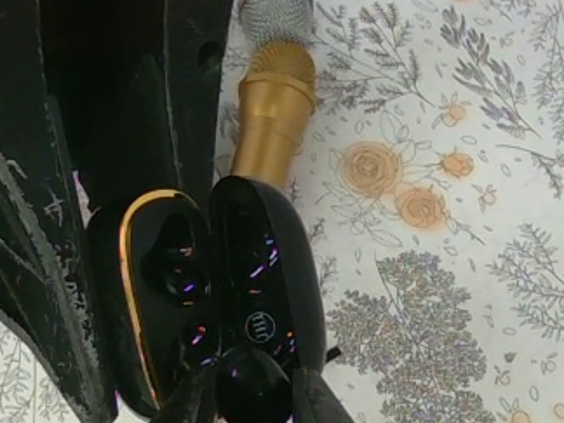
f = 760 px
Query: How far off is point 362,6 from whoever took this picture?
a) 1.056 m
b) 0.543 m
c) 2.053 m
d) 3.992 m
Result: b
Query: Does point 101,46 or point 481,107 sit farther from the camera?
a) point 481,107
b) point 101,46
Result: a
Query: I want to know how far point 98,373 is from point 202,105.
a) 0.023 m
b) 0.014 m
c) 0.040 m
d) 0.067 m
Result: d
Query: Looking at this photo, what's the depth of point 282,214?
a) 0.162 m
b) 0.077 m
c) 0.017 m
d) 0.036 m
Result: a
Query: Could you check if point 180,115 is closer to the camera than 0.14 m?
a) Yes
b) No
Result: b
Query: Not the pixel distance, the real one: how far is point 362,6 from point 101,46?
a) 0.382 m
b) 0.235 m
Result: a
